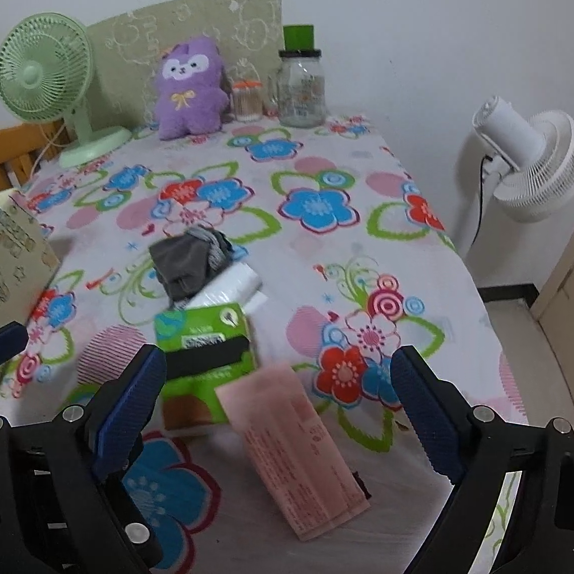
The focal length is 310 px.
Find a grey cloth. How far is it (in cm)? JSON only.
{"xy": [192, 259], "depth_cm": 21.1}
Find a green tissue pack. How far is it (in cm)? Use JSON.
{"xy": [192, 404], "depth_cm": 13.9}
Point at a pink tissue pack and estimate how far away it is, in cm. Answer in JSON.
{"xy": [292, 449], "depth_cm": 12.8}
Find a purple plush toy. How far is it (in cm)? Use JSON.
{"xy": [192, 102], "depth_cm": 47.5}
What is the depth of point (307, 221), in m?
0.292
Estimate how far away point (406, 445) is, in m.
0.138
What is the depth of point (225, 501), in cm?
12.2
